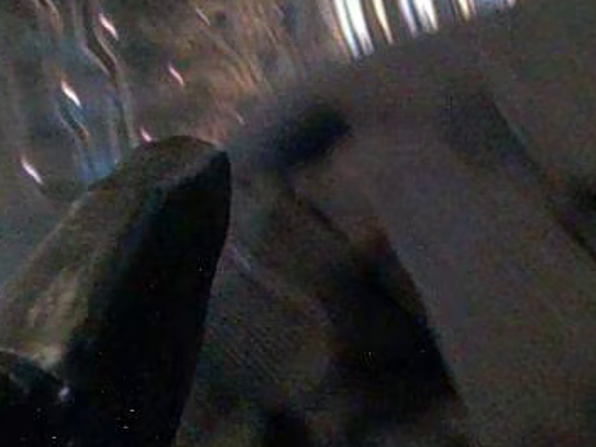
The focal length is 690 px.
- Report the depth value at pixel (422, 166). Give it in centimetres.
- Somewhere near 11.4 cm.
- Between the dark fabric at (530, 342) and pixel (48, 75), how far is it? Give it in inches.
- Around 11.4 in.
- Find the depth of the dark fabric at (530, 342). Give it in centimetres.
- Somewhere near 9.7 cm.
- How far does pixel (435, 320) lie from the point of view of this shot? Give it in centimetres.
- About 10.2 cm from the camera.
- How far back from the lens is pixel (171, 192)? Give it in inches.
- The camera is 3.1 in from pixel (171, 192).
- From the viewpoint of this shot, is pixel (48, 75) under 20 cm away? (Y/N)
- N
